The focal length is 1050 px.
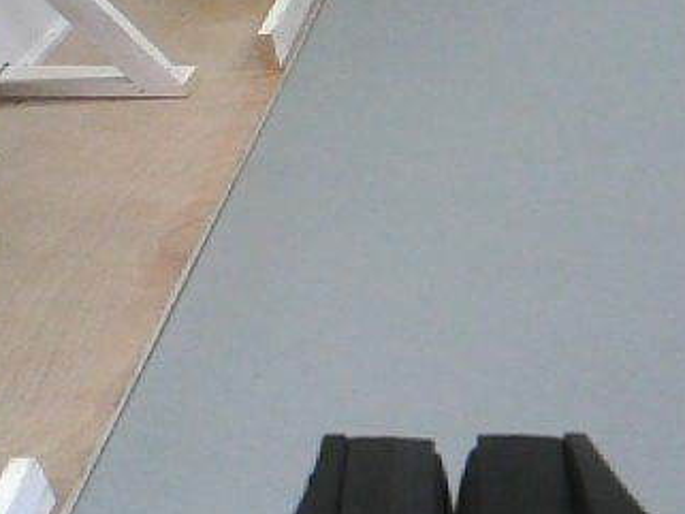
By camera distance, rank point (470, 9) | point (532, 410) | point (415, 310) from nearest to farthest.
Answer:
point (532, 410), point (415, 310), point (470, 9)

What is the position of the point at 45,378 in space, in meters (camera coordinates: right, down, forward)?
(-0.401, 0.165, 1.506)

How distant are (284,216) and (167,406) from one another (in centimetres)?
43.3

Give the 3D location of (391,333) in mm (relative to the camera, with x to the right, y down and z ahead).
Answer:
(69, 108, 1485)

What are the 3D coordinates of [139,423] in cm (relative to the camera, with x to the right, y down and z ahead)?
(-26.1, 21.6, 142.2)

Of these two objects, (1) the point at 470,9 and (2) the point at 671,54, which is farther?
(1) the point at 470,9

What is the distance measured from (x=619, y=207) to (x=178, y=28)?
3.811ft

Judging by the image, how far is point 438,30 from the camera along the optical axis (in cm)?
222.7

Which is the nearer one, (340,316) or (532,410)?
(532,410)

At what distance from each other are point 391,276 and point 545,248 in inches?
9.35

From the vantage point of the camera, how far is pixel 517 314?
1.48m

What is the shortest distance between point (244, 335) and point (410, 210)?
36.5 centimetres

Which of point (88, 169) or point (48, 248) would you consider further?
point (88, 169)

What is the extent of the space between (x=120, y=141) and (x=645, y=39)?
1037mm

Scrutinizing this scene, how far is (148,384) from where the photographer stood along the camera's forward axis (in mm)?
1478

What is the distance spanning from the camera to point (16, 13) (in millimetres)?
2254

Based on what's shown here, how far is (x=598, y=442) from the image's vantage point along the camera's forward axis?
118.5 centimetres

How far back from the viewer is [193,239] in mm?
1716

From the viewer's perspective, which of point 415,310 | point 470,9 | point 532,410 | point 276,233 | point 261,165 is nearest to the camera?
point 532,410

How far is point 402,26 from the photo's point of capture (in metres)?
2.27

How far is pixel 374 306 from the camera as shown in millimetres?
1537

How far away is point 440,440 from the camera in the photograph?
4.094 ft

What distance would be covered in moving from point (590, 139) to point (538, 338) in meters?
0.52
